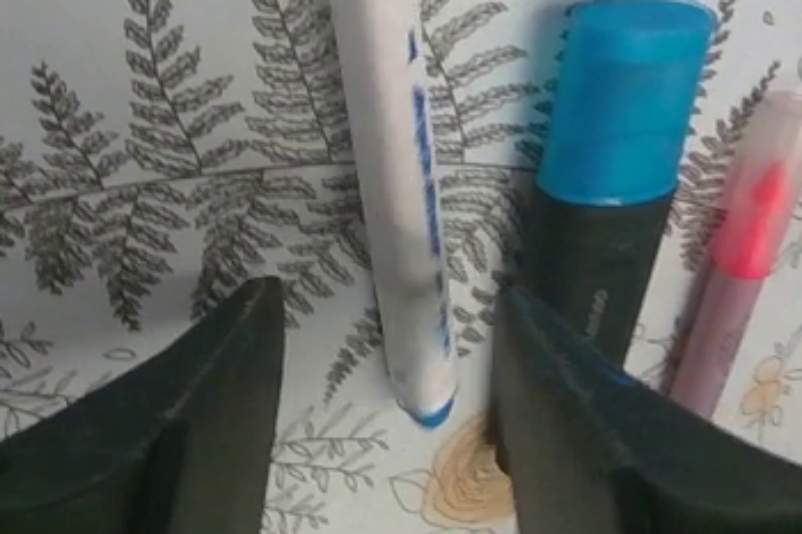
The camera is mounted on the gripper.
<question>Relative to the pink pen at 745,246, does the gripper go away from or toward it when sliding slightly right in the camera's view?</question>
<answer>toward</answer>
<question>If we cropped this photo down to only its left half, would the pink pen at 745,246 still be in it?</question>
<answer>no</answer>
